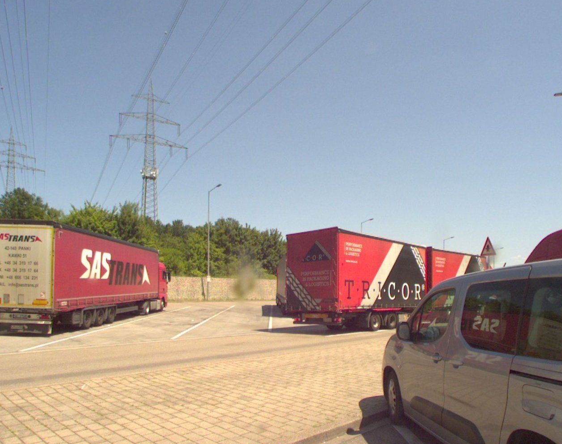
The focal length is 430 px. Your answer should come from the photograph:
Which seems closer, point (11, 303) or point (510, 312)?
point (510, 312)

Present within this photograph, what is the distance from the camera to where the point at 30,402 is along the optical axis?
5.25 meters

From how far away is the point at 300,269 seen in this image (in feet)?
56.5

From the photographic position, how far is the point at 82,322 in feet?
54.8

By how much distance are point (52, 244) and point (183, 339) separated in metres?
5.52

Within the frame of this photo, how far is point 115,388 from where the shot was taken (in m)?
6.07

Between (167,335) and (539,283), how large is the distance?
1496cm

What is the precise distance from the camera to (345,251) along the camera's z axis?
55.5 feet

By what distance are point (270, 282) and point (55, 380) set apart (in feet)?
160

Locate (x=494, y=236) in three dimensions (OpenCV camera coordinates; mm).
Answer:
(8222, 620, 17206)

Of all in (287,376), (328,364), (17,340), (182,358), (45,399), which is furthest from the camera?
(17,340)

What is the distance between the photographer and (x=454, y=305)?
379 centimetres

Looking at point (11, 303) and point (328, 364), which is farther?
point (11, 303)

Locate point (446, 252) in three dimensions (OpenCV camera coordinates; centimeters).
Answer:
(893, 169, 2401)

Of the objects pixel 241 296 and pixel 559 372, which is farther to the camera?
pixel 241 296

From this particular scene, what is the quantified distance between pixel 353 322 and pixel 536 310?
1579cm

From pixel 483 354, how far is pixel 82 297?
16837 millimetres

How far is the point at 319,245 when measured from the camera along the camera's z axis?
16.8 metres

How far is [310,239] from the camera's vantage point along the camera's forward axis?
17.1 m

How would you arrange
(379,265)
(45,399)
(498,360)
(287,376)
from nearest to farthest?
(498,360)
(45,399)
(287,376)
(379,265)

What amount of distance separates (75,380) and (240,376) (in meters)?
2.64

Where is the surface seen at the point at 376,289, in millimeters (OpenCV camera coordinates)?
(4025, 2875, 18385)

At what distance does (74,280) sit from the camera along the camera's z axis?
16.1 m
